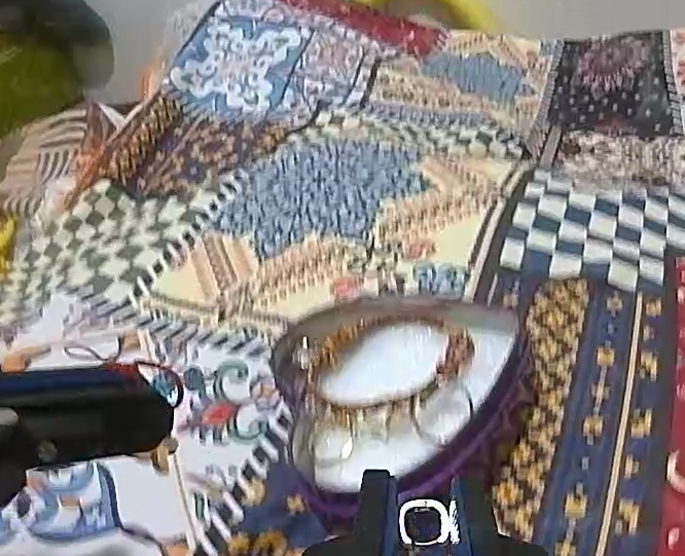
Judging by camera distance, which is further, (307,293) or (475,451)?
(307,293)

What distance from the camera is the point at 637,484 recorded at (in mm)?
190

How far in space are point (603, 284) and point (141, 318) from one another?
0.773 feet

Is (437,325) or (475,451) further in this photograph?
(437,325)

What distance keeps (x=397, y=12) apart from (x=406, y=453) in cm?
133.8

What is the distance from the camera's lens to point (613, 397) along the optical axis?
0.737 feet

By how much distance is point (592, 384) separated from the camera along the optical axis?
0.764ft

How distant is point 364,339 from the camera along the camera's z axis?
264 mm

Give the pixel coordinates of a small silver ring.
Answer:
(425, 522)

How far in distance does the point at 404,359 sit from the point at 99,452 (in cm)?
13.1

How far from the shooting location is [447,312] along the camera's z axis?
0.828 feet

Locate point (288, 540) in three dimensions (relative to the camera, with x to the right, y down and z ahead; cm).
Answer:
(-2.1, 9.4, 21.5)

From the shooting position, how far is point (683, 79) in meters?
0.567

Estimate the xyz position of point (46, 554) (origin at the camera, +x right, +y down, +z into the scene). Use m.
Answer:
(-0.122, 0.107, 0.219)

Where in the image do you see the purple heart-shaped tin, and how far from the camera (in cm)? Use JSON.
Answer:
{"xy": [495, 422], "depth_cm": 20.4}

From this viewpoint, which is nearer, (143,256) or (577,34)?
(143,256)

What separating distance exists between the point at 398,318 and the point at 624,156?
0.383 m

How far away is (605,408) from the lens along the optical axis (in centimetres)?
22.2

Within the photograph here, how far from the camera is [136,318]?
12.90 inches
